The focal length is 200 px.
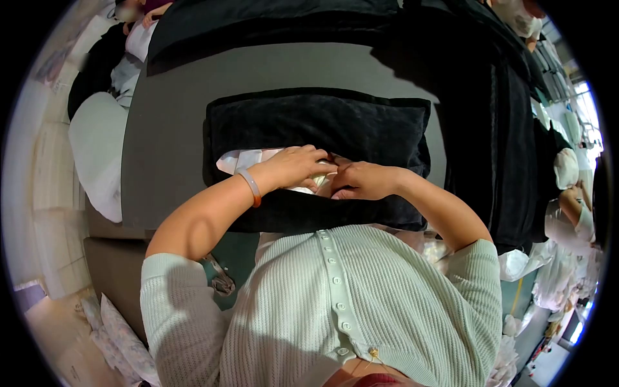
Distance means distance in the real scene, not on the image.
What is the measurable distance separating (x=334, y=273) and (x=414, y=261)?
0.117 meters

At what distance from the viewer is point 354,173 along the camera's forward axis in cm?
29.5

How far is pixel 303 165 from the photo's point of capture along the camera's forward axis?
0.347 metres

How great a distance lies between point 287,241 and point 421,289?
255mm

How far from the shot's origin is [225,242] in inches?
54.01

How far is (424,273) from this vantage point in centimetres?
22.2

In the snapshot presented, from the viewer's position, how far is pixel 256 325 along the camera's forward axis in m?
0.173

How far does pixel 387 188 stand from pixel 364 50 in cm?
51.0

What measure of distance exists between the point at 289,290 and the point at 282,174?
18.1 centimetres

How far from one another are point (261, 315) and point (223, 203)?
0.152 meters

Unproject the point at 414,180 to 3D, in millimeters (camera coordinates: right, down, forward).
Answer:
(161, -33, 264)

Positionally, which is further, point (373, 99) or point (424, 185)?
point (373, 99)

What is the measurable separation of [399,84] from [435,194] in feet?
1.406

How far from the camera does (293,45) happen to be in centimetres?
48.7

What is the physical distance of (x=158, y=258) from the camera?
0.173 meters

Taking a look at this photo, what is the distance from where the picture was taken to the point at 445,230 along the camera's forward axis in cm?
26.1

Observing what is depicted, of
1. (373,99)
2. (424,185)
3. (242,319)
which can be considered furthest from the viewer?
(373,99)

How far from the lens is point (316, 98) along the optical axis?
372 millimetres

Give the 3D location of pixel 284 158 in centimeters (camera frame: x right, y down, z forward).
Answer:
(-4.0, -7.7, 34.7)

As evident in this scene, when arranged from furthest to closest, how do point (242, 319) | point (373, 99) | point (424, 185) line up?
1. point (373, 99)
2. point (424, 185)
3. point (242, 319)

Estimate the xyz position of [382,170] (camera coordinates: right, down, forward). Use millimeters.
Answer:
(114, -48, 283)
